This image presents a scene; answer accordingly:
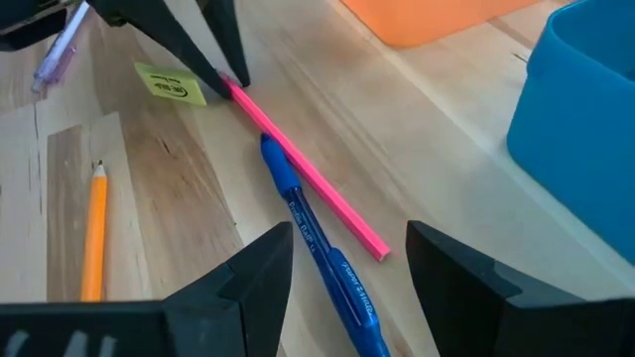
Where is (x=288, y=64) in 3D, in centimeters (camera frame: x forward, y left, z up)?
(22.6, 2.4, 8.0)

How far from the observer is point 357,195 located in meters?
0.16

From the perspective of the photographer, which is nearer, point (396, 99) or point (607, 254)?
point (607, 254)

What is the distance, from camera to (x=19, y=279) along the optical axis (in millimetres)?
149

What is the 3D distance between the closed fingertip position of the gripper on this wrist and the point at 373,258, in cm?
4.1

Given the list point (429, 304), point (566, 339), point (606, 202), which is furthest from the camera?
point (606, 202)

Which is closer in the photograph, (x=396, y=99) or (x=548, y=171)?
(x=548, y=171)

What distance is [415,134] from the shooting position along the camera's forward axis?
0.601 feet

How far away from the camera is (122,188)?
174 millimetres

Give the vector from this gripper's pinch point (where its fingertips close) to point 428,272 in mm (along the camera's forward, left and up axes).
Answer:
(-20, -19, -7)

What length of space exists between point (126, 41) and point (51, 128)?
0.311 feet

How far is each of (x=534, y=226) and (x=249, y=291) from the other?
142mm

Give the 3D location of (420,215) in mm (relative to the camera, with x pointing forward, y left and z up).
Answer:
(155, -47, -17)

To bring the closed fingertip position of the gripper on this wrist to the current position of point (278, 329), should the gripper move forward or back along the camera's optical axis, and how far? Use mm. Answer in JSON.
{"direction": "back", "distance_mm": 25}

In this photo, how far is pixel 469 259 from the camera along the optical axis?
0.252 feet

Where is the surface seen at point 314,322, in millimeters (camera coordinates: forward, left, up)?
(131, 4, -58)

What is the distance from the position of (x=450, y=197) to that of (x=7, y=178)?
24.7cm

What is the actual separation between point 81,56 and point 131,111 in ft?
0.30

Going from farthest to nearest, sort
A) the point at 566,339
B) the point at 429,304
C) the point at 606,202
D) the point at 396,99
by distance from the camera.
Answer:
the point at 396,99 → the point at 606,202 → the point at 429,304 → the point at 566,339

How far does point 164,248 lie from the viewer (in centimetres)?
15.3

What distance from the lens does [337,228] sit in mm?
154

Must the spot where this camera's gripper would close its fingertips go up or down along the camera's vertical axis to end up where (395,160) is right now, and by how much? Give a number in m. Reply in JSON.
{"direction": "up", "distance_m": 0.029}

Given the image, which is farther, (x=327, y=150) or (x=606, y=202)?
(x=327, y=150)

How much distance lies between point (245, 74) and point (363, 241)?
137 mm

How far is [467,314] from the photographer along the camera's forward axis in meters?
0.07

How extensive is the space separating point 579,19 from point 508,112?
0.199ft

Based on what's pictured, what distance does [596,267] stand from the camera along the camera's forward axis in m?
0.14
